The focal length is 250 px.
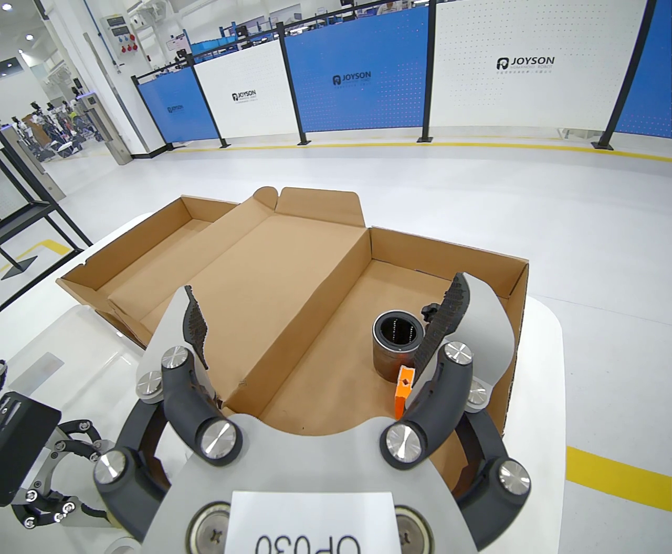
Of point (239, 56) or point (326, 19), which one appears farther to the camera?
point (239, 56)

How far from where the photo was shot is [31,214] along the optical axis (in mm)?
1325

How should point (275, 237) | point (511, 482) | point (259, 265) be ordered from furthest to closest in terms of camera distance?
point (275, 237), point (259, 265), point (511, 482)

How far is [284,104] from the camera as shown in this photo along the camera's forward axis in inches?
111.31

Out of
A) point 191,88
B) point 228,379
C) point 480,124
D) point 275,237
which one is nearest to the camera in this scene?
point 228,379

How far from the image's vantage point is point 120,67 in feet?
11.583

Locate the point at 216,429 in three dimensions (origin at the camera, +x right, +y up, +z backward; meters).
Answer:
(-0.024, -0.036, -0.061)

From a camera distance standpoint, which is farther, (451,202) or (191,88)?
(191,88)

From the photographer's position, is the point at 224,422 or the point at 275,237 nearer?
the point at 224,422

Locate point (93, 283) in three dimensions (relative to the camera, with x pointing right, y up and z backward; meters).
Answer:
(-0.457, -0.012, -0.519)

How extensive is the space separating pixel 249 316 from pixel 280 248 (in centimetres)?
13.1

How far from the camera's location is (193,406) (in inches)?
2.77

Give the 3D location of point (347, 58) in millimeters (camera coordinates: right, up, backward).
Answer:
(286, 2036, -2237)

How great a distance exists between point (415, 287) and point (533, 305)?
16.3 cm

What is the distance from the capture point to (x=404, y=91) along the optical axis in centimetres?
221.7

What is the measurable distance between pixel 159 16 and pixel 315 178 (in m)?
4.291

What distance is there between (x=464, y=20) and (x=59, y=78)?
5804 millimetres

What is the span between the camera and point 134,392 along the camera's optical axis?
1.123 ft

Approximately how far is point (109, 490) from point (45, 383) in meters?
0.419

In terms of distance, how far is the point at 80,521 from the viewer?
216 millimetres

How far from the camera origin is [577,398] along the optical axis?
0.736 meters

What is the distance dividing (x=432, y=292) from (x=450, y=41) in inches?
100.85

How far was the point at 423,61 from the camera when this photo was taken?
199.7cm
